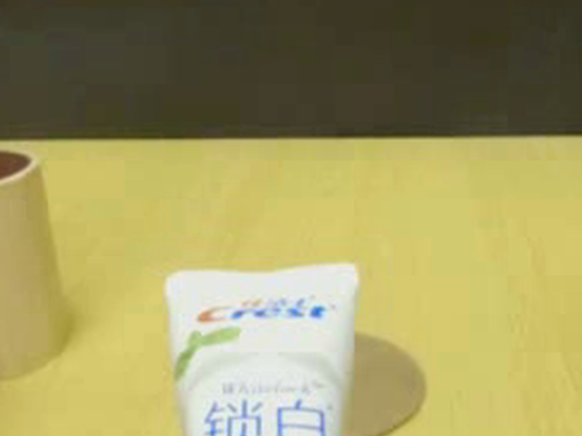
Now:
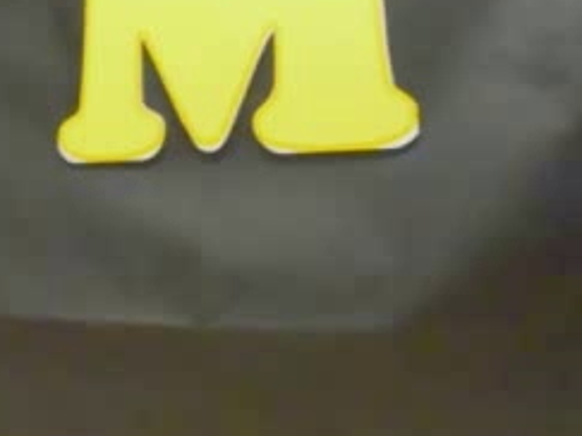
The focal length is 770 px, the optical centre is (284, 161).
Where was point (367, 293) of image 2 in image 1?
out of view
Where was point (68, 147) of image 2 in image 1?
out of view
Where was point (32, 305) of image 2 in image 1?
out of view
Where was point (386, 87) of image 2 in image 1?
out of view
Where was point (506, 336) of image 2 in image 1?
out of view
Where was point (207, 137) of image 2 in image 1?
out of view
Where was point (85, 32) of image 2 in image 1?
out of view
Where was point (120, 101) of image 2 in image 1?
out of view
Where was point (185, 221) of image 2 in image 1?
out of view
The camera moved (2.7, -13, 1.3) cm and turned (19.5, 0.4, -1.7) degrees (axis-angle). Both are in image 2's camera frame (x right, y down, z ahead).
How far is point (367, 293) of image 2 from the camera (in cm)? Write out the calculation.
Match in image 1: out of view, so can't triangulate
Estimated depth ≈ 64.4 cm
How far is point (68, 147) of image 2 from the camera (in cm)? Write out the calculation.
Match in image 1: out of view, so can't triangulate
Estimated depth ≈ 71.9 cm
